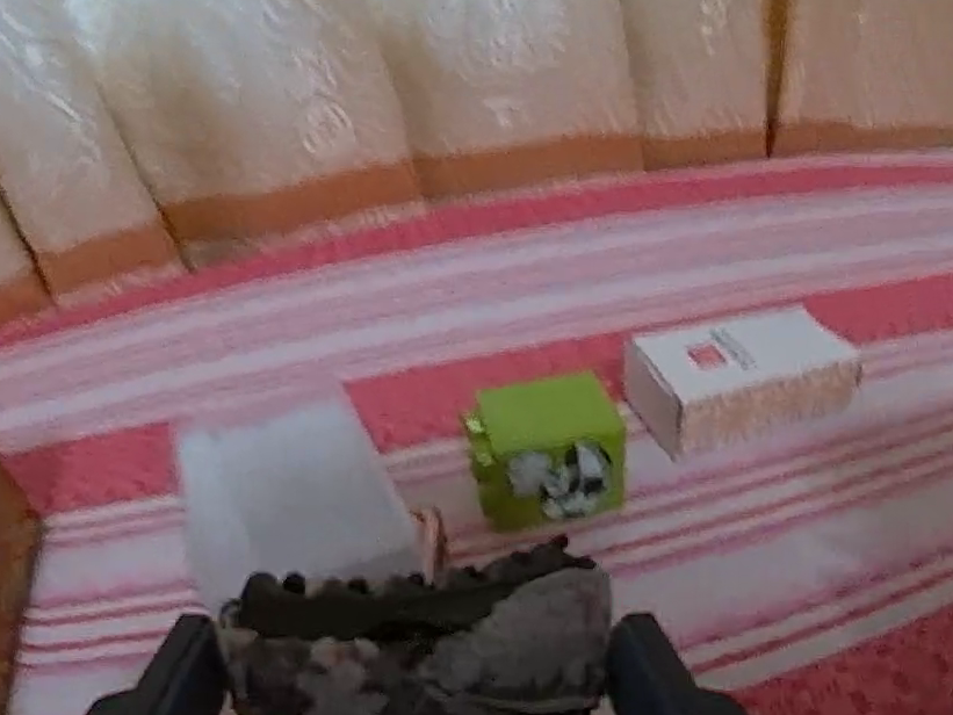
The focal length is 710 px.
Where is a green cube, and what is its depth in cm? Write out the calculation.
Location: (548, 443)
Opposite edges: (472, 466), (624, 436)
Span in the image = √((624 - 472)² + (466 - 436)²) = 155 px
Real span ≈ 4.4 cm
Distance from the camera = focal length · real span / span in the image = 710 · 4.4 / 155 = 20.2 cm
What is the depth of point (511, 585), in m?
0.118
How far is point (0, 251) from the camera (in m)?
0.375
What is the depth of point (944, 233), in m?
0.330
